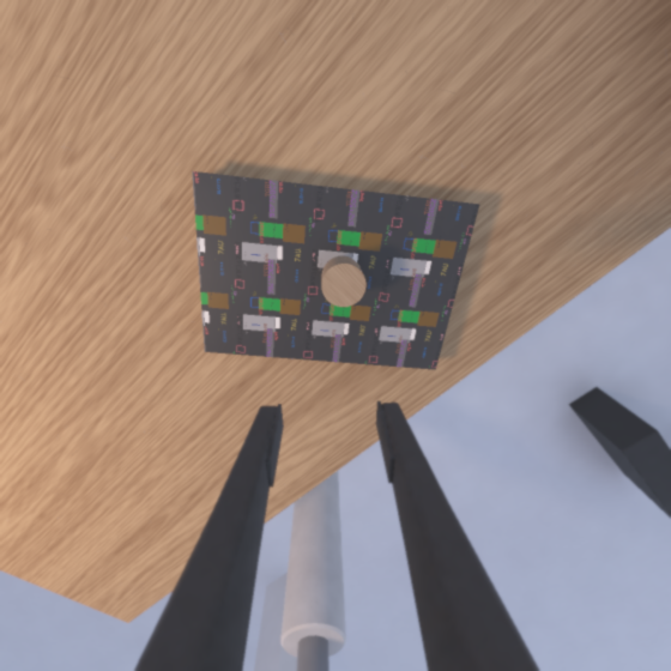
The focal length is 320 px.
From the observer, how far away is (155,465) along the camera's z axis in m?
0.33

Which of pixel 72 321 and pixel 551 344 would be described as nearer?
pixel 72 321

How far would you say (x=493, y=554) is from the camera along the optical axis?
6.043 ft

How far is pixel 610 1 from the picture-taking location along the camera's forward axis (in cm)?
18.9

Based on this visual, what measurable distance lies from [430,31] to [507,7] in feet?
0.15

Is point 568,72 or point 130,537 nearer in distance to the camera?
point 568,72

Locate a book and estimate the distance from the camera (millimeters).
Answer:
(289, 253), 224 millimeters

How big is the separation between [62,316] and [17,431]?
0.14 meters

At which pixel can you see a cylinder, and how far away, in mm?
(343, 282), 206 mm

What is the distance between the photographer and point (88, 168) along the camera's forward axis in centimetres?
21.6

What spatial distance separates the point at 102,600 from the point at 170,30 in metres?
0.61

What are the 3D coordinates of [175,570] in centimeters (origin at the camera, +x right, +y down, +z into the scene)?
(-19.7, 29.0, 39.6)

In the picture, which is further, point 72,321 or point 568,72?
point 72,321

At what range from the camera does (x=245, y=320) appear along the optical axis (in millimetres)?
243

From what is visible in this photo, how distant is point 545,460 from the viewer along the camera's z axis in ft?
5.10

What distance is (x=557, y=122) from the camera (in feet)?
0.70

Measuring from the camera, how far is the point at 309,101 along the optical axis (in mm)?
204

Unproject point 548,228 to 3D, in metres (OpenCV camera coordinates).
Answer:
(0.160, -0.080, 0.241)

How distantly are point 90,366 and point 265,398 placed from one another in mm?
151
